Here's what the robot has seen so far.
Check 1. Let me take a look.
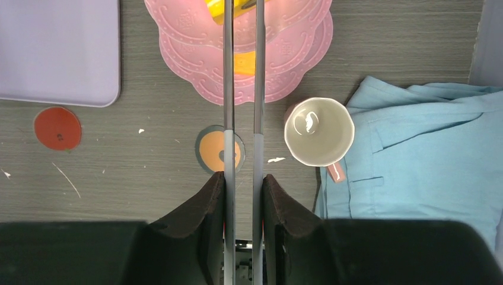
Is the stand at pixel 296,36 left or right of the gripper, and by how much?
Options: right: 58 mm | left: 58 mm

right: 58 mm

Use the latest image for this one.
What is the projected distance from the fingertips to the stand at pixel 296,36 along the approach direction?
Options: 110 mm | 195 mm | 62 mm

195 mm

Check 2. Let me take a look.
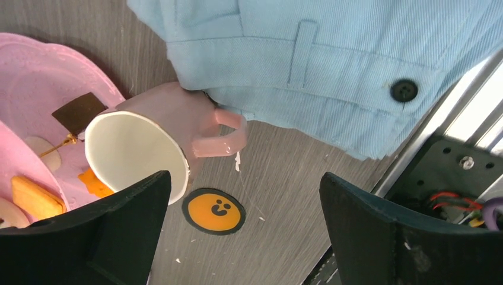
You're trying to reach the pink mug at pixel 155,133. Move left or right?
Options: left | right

left

